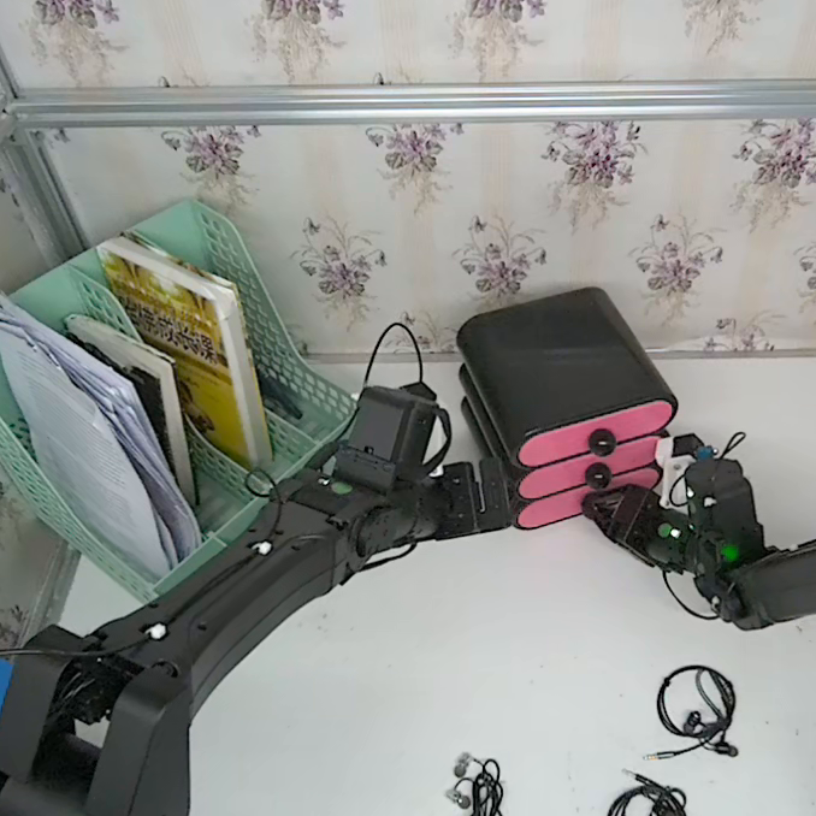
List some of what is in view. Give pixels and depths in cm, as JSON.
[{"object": "black drawer cabinet", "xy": [531, 364], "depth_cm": 99.8}, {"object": "white paper stack", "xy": [76, 414], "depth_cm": 85.1}]
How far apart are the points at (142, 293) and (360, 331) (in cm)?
33.6
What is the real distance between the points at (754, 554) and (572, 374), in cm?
28.4
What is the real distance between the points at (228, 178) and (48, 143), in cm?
19.7
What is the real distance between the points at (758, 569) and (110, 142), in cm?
85.7
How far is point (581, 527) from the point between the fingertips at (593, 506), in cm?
3.2
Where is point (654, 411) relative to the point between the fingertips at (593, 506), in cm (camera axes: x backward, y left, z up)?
7.7, -5.9, 10.9
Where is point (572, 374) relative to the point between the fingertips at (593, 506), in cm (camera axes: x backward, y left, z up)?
3.9, 2.8, 15.1
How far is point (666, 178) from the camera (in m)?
1.08
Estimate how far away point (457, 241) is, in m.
1.14
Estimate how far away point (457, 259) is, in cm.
115.8
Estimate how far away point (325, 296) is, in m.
1.20
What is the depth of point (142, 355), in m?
0.94
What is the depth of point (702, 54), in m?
0.96
